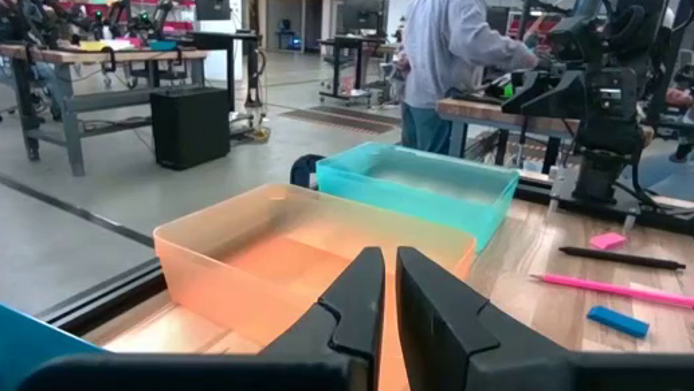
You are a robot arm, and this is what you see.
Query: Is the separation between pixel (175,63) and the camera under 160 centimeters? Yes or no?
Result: No.
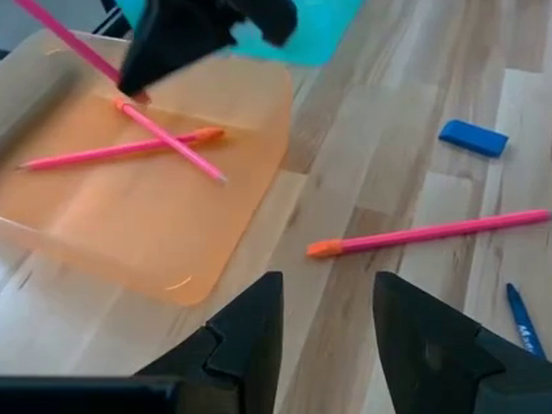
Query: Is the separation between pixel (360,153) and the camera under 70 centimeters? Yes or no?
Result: Yes.
